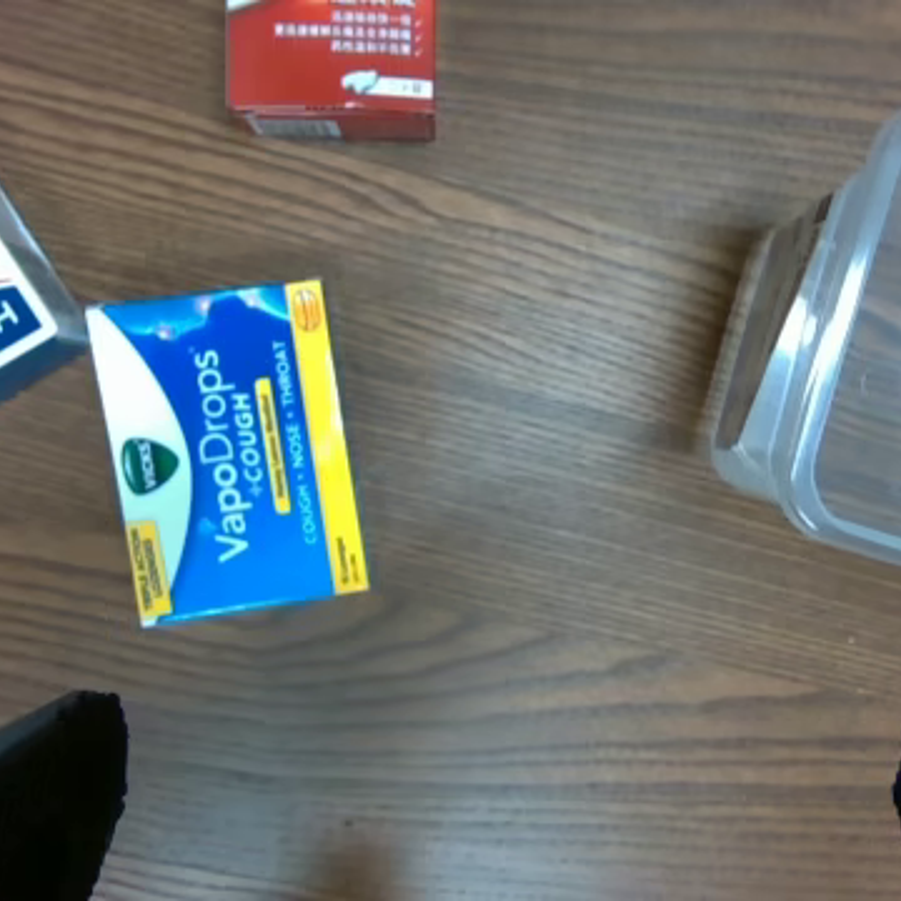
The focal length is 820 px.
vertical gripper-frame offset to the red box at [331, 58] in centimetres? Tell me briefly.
A correction of 7.2 centimeters up.

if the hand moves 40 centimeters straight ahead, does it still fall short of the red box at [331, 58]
No

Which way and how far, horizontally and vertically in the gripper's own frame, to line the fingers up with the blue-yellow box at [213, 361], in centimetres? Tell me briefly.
The gripper should go 10.1 centimeters left and 2.2 centimeters down.

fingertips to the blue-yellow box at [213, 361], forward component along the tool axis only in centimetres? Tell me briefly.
19.3 centimeters or so.

